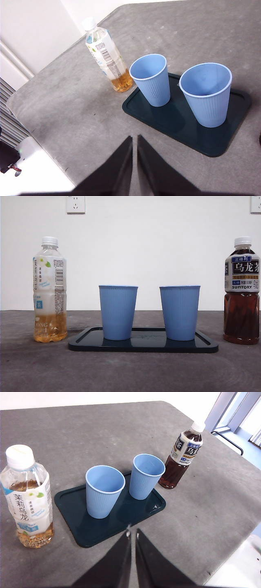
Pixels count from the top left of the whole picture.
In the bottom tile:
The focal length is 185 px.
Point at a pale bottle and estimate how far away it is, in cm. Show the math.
Position in the image: (28, 497)
Edges: (7, 502), (50, 489)
Apparent size = √((50 - 7)² + (502 - 489)²) = 45 px
Physical size ≈ 6.1 cm
Depth = focal length · physical size / apparent size = 185 · 6.1 / 45 = 25.1 cm
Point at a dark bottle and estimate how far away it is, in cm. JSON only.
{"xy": [182, 458], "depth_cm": 50.1}
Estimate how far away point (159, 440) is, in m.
0.780
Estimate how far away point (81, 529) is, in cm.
41.2
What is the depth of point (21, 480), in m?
0.248
